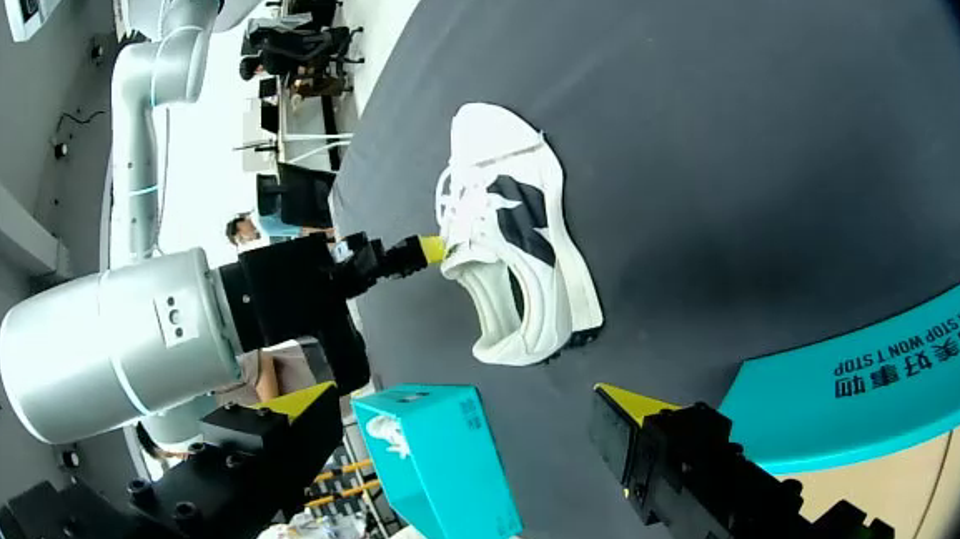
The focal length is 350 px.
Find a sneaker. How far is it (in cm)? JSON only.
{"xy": [499, 217], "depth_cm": 31.8}
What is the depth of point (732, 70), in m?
0.177
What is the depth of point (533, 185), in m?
0.330
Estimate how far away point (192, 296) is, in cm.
15.2
